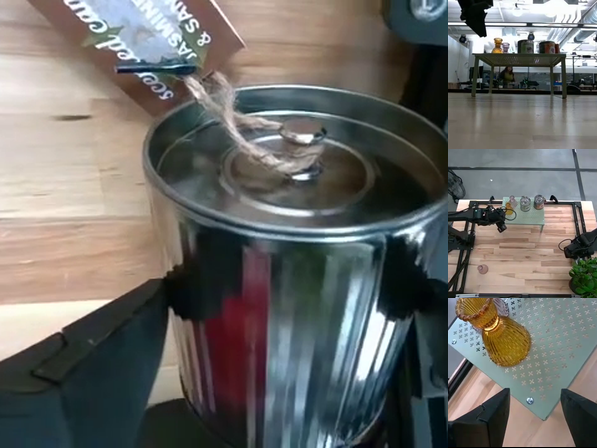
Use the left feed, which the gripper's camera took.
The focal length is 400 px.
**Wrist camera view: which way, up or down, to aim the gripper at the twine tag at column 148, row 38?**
up

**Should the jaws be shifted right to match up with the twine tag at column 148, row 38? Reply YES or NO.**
NO

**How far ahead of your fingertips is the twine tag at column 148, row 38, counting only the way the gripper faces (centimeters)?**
approximately 1.9 cm

